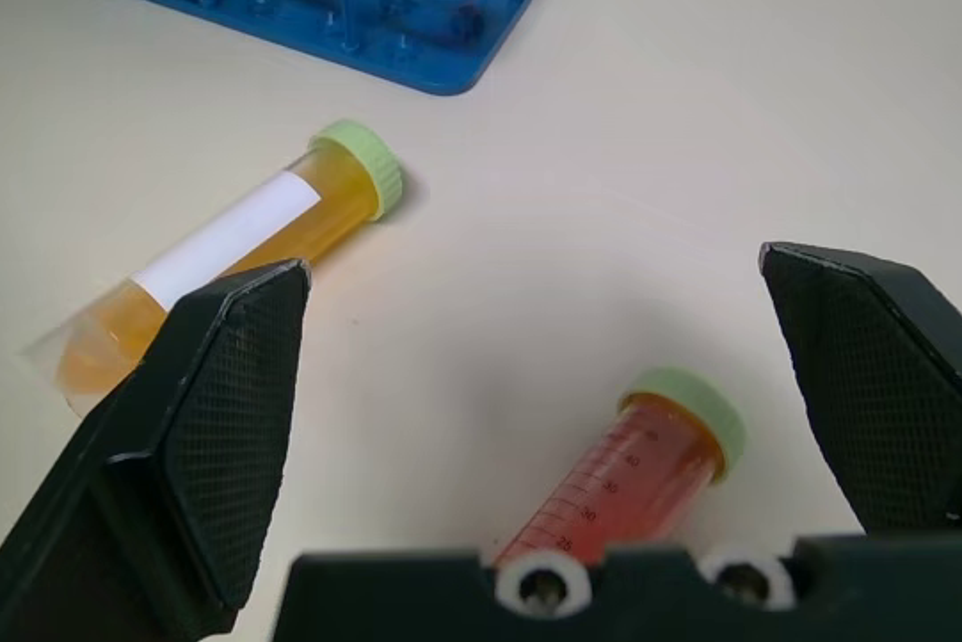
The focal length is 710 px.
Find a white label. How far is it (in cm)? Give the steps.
Pixel: (260, 216)
Endpoints: (149, 293), (306, 183)
Size in pixels = √((306 - 149)² + (293 - 183)²) = 192 px
Physical size ≈ 5.7 cm
Distance from the camera = focal length · physical size / size in pixels = 710 · 5.7 / 192 = 21.1 cm
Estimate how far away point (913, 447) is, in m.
0.069
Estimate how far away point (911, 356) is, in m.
0.069
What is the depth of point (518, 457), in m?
0.204
